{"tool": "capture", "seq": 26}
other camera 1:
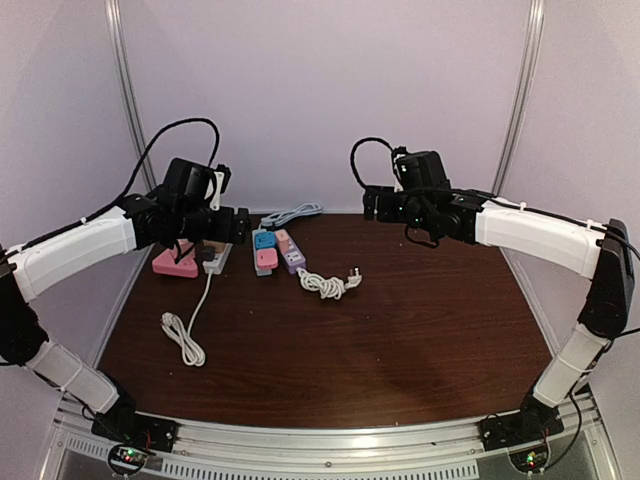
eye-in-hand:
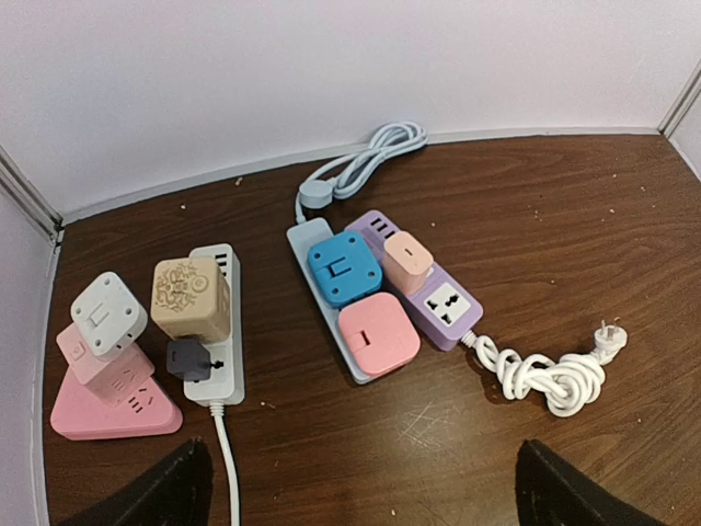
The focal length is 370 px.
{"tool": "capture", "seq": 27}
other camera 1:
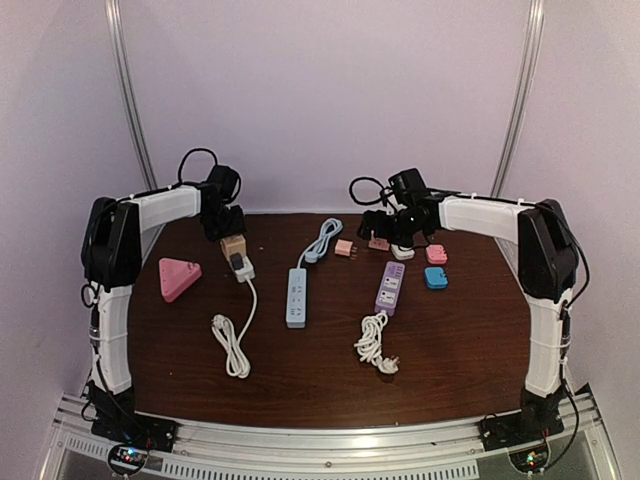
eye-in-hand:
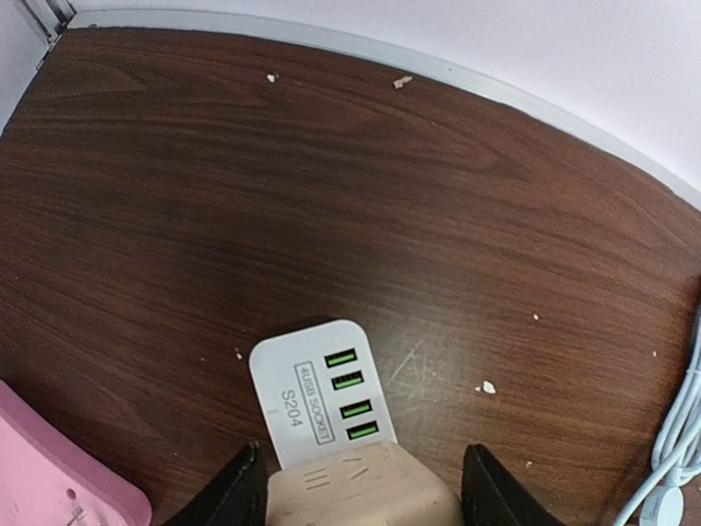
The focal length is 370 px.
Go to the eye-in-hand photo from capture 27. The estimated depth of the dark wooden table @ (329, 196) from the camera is 18.7 centimetres.
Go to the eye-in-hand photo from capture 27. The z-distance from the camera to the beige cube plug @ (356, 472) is 10.4 centimetres.
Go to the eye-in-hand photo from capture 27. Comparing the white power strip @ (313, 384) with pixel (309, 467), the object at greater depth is the white power strip @ (313, 384).
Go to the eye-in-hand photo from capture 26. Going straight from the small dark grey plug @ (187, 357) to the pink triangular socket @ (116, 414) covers 9.9 centimetres.
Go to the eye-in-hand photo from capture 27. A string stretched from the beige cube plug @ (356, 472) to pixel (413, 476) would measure 2.1 centimetres.
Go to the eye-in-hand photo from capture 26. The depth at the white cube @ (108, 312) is 24.3 centimetres.
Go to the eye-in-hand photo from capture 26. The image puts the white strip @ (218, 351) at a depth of 30.8 centimetres.
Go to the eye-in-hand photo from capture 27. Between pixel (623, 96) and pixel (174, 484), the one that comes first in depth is pixel (174, 484).
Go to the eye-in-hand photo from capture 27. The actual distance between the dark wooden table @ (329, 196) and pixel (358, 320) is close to 6.5 centimetres.
